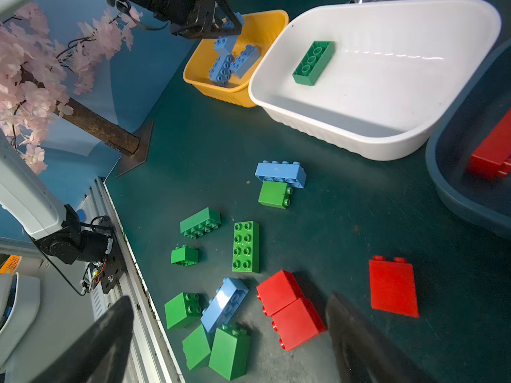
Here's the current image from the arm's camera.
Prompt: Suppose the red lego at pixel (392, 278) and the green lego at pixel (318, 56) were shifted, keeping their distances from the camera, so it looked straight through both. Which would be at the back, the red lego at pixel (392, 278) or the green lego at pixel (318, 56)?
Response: The green lego

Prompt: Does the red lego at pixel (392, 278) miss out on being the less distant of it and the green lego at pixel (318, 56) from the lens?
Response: No

